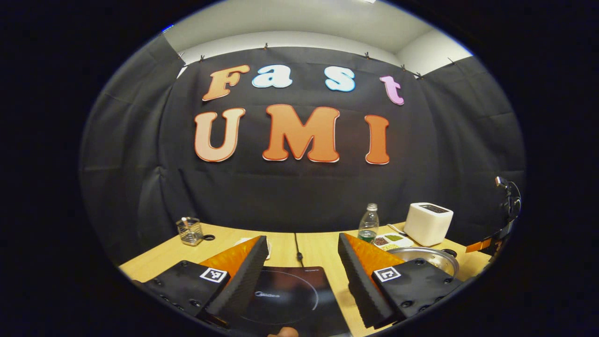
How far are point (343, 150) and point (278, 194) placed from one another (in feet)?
1.29

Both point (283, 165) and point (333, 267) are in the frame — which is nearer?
point (333, 267)

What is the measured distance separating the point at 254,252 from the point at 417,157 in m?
1.00

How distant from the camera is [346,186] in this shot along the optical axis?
0.69 metres

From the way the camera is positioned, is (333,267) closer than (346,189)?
Yes

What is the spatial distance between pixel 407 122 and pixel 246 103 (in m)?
0.99

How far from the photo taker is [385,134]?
0.72 m

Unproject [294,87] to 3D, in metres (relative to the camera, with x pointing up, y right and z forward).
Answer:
(0.522, -0.024, 0.723)

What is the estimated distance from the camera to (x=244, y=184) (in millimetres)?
695

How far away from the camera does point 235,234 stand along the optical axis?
1.941 feet

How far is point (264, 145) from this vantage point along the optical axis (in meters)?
0.70

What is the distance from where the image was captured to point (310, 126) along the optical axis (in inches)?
27.64

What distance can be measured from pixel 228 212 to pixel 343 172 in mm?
636

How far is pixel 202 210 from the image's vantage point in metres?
0.70

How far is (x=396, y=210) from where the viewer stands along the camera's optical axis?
685 mm

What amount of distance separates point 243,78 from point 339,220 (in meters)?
1.09

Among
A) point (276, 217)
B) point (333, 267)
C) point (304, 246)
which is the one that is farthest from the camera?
point (276, 217)

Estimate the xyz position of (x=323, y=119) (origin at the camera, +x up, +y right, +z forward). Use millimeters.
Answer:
(286, 124, 705)

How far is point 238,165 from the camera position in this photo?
0.70 metres

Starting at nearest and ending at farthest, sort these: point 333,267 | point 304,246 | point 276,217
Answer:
point 333,267
point 304,246
point 276,217

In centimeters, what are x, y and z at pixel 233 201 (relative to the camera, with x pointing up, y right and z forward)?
(-18.3, -33.2, 69.7)

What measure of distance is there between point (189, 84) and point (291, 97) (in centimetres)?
80.1

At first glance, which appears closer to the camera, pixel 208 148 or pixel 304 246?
pixel 304 246
